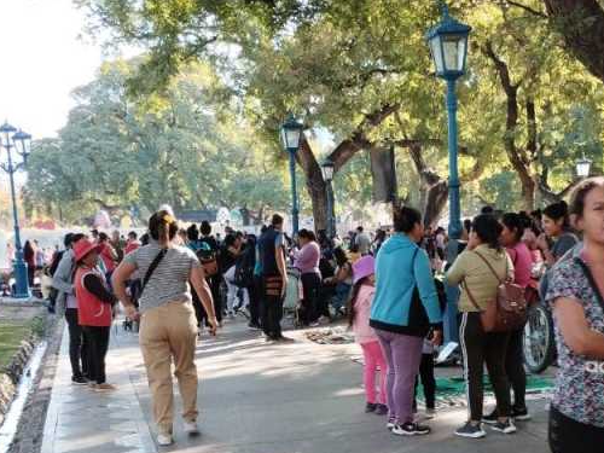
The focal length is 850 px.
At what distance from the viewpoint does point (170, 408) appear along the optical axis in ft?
22.1

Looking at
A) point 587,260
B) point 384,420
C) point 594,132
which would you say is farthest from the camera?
point 594,132

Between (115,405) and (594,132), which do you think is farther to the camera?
(594,132)

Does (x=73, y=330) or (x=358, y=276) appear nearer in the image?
(x=358, y=276)

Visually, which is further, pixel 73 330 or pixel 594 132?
pixel 594 132

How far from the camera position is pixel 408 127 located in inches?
1017

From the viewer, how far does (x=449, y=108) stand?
886 cm

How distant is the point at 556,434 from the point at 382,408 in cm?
421

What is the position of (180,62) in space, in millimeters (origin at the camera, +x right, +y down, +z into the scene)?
(-2976, -4086, 21605)

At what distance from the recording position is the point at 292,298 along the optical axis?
588 inches

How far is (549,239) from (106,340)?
204 inches

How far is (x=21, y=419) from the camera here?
883 centimetres

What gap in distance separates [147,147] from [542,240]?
1771 inches

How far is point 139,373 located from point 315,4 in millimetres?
6286

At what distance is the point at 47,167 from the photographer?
52.9 m

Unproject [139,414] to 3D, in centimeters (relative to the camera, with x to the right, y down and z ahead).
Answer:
(-147, 173, 804)

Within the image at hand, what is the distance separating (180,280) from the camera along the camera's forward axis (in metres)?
6.74

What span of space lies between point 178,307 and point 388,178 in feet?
48.5

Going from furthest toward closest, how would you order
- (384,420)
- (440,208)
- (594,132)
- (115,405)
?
(440,208) > (594,132) > (115,405) > (384,420)

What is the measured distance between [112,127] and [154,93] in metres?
31.5

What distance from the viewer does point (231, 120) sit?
90.5ft

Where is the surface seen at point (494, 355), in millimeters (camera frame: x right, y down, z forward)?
(1427, 961, 6172)

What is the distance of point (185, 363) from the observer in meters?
6.85
